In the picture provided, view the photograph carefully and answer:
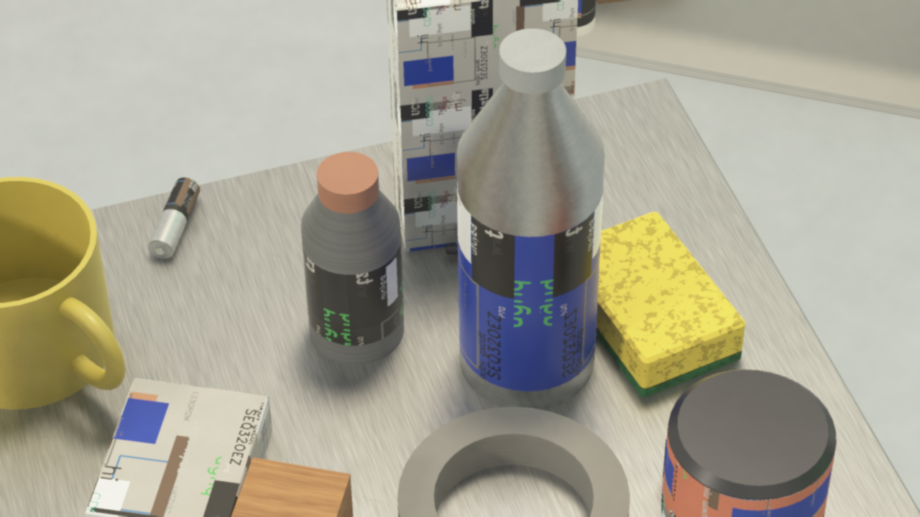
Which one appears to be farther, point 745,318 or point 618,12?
point 618,12

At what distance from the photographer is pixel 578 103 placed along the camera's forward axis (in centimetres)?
133.1

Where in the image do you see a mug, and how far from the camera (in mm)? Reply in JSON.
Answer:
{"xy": [60, 317], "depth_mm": 1142}

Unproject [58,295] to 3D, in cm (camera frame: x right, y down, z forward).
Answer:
(-19.5, 1.8, 113.2)

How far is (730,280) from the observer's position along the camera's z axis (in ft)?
4.047

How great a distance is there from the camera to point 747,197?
262.8 cm

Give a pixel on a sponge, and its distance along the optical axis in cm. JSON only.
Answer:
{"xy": [661, 308], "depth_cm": 118.1}

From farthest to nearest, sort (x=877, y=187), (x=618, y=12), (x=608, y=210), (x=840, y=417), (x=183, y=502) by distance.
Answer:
(x=618, y=12) > (x=877, y=187) > (x=608, y=210) > (x=840, y=417) > (x=183, y=502)

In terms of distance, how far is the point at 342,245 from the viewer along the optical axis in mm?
1136

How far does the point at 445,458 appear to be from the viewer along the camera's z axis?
3.676 feet

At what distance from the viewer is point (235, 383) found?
3.893 feet

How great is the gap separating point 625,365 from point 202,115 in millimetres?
1613

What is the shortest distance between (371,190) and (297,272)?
12.9 centimetres

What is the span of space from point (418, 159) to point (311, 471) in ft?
0.643

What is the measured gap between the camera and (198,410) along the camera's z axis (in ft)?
3.728

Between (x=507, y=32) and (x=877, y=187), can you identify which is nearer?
(x=507, y=32)

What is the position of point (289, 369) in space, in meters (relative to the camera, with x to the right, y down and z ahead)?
(-0.088, 0.057, 1.193)

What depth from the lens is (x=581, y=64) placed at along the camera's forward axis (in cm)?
278.7

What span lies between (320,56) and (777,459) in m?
1.850
